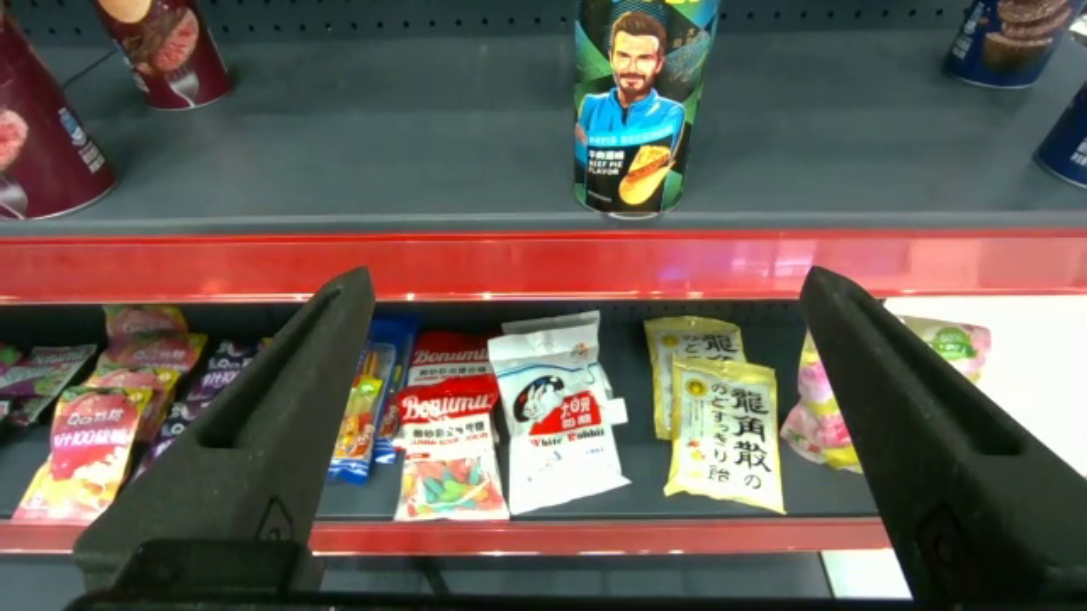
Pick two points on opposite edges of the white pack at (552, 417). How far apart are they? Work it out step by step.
True span ~ 20.9 cm
Opposite edges: (535, 333), (569, 499)
Span in pixels = sqrt((569 - 535)**2 + (499 - 333)**2) = 169 px
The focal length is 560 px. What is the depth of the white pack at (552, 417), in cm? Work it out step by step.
Depth = focal length * true span / span in pixels = 560 * 20.9 / 169 = 69.3 cm
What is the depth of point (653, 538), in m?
0.643
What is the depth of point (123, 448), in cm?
68.0
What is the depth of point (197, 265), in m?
0.315
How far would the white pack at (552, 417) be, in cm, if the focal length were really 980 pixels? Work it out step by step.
Depth = focal length * true span / span in pixels = 980 * 20.9 / 169 = 121.2 cm
